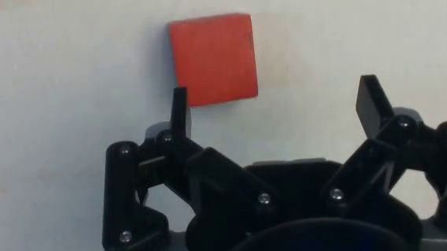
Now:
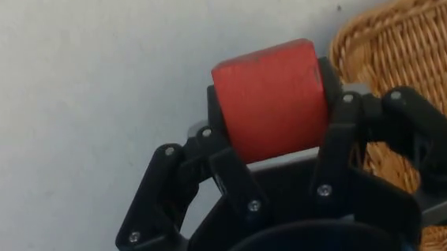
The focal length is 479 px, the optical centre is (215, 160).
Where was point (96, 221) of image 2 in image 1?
out of view
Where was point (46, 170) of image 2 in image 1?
out of view
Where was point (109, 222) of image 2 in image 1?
out of view
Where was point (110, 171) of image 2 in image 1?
out of view
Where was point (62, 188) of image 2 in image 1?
out of view
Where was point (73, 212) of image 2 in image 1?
out of view
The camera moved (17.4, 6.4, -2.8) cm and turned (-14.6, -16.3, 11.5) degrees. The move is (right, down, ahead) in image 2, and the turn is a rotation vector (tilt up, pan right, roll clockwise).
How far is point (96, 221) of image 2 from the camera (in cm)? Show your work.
Same point in image 1: out of view, so can't triangulate
Depth ≈ 51.2 cm
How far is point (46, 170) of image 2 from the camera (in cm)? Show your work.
Same point in image 1: out of view, so can't triangulate
Depth ≈ 48.0 cm
